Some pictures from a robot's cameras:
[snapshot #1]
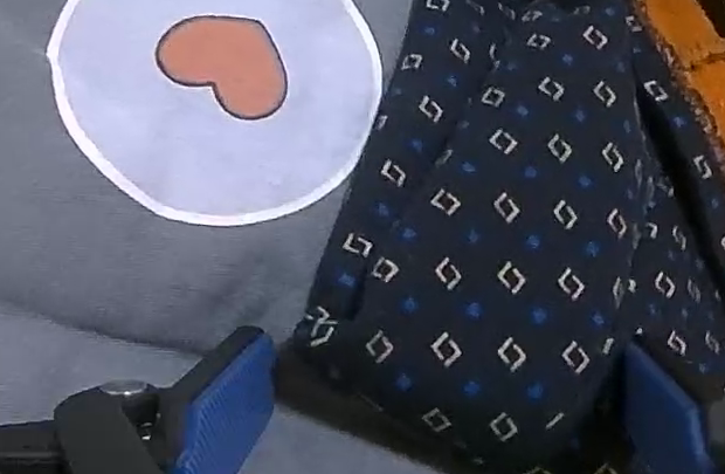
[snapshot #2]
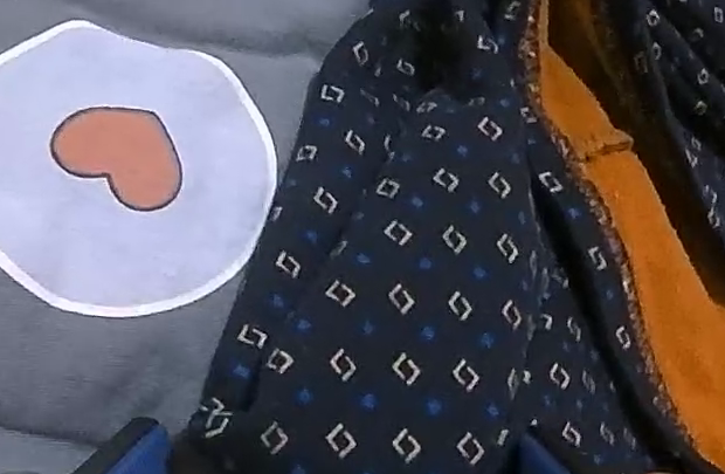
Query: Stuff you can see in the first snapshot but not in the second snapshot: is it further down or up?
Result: down
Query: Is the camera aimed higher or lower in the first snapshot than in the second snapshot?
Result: lower
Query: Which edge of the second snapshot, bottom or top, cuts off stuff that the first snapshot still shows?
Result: bottom
